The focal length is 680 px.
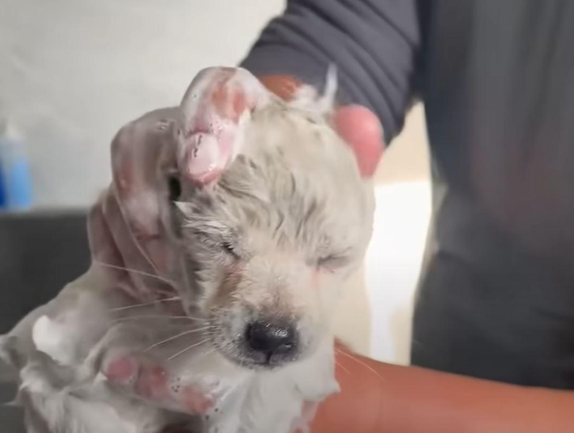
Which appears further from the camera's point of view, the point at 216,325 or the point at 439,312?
the point at 439,312

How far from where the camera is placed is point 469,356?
19.1 inches

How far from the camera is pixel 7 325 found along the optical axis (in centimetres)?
62

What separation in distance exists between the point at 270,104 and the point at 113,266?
102 millimetres

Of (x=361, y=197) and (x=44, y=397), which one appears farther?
(x=44, y=397)

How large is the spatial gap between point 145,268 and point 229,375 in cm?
5

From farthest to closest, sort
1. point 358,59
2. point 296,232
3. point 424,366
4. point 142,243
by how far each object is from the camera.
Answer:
point 424,366
point 358,59
point 142,243
point 296,232

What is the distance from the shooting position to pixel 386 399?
1.29 feet

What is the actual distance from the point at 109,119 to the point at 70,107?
4 centimetres

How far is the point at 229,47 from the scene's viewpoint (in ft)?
2.10

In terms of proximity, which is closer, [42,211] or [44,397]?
[44,397]

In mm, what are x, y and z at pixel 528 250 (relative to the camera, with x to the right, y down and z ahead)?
(158, 22, 446)

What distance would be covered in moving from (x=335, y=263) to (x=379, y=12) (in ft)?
0.77

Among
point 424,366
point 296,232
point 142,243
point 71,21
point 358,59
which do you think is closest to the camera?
point 296,232

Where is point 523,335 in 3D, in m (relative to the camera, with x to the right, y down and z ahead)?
(0.16, 0.08, 0.46)

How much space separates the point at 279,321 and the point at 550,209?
0.90ft

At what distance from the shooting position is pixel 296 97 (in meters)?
0.27

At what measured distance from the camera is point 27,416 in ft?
1.02

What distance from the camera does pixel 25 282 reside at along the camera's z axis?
0.66 metres

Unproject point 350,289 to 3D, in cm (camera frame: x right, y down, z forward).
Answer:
(3, 4, 37)

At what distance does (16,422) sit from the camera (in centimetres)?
43

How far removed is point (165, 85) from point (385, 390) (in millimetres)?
388

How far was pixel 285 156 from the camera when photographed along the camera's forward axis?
0.22 meters
